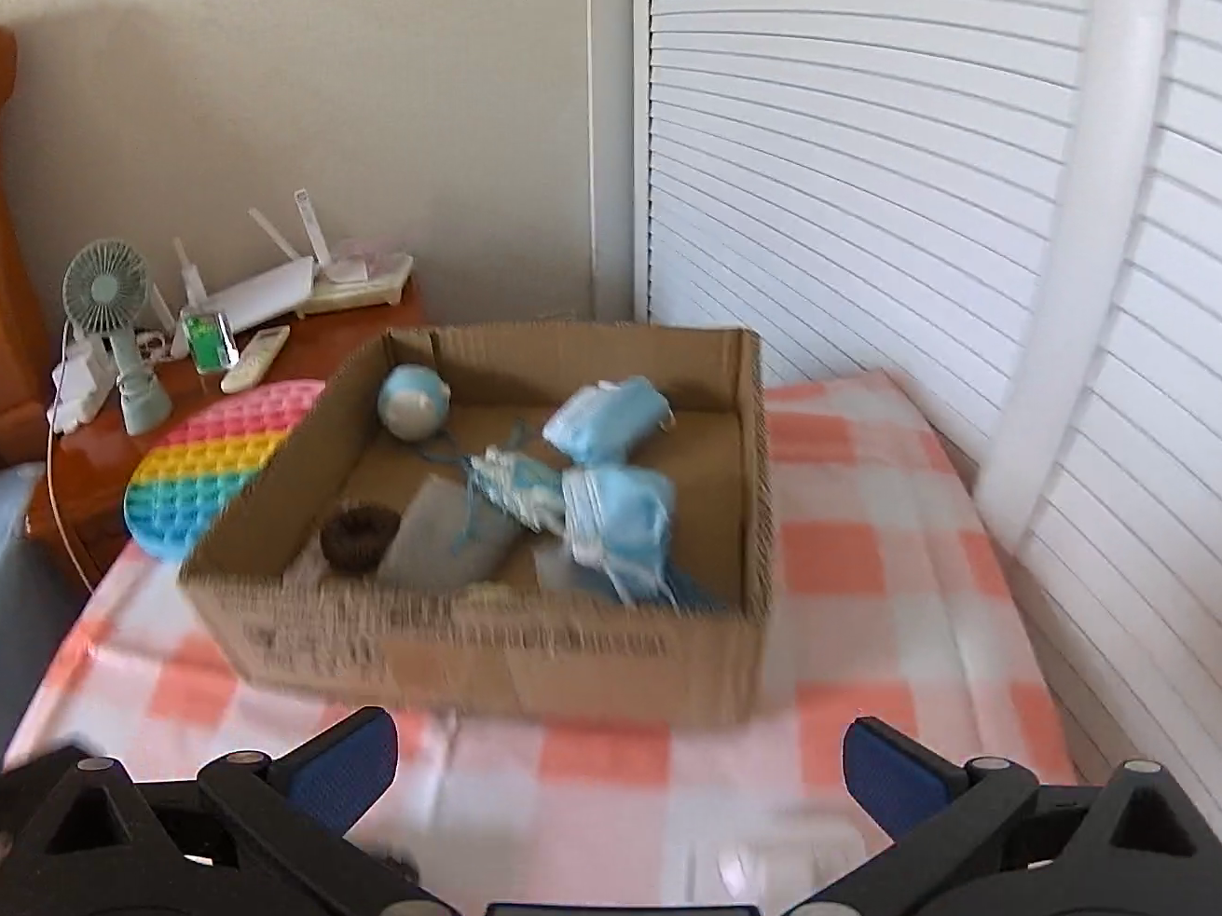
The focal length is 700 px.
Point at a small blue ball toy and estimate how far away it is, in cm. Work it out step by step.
Location: (414, 402)
Edges: (413, 363), (413, 442)
Size in pixels = 442 - 363 = 79 px
Actual size: about 5.0 cm
Depth = focal length * actual size / size in pixels = 700 * 5.0 / 79 = 44.3 cm
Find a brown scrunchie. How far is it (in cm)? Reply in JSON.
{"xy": [358, 534], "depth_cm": 35.9}
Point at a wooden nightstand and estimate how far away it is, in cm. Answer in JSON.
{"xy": [349, 329], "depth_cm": 73.7}
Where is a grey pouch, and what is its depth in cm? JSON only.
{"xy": [446, 548], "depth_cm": 33.7}
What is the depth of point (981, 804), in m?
0.076
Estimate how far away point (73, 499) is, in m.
0.539
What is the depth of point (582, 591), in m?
0.307
